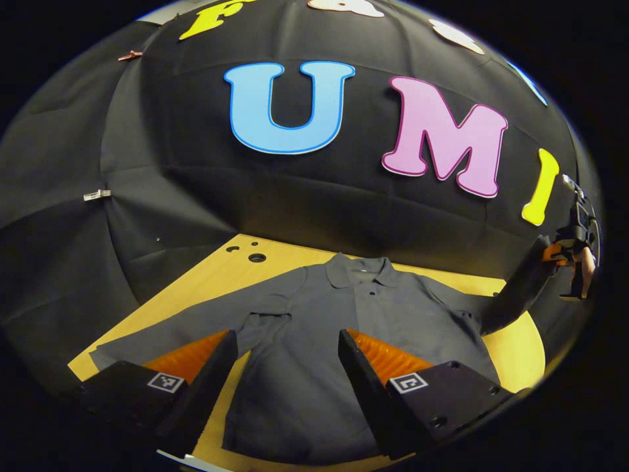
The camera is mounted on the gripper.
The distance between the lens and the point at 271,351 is 30.2 cm.
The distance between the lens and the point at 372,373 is 8.8 cm.
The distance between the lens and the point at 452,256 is 58.8 cm.
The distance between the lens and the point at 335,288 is 50.2 cm.
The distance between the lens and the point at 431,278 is 56.0 cm.
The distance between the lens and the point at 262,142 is 48.3 cm.
